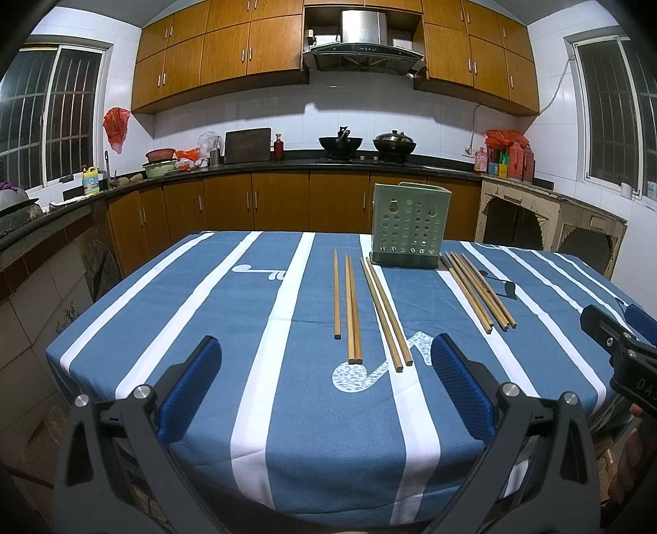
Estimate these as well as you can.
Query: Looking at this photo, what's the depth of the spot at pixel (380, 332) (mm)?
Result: about 281 millimeters
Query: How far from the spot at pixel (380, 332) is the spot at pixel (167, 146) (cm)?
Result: about 269.3 centimeters
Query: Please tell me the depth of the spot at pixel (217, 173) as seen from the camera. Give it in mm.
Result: about 1526 millimeters
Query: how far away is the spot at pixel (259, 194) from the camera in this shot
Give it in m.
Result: about 1.579 meters
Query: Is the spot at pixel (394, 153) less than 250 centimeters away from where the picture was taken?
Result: yes
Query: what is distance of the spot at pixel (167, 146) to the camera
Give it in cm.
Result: about 194.4 centimeters
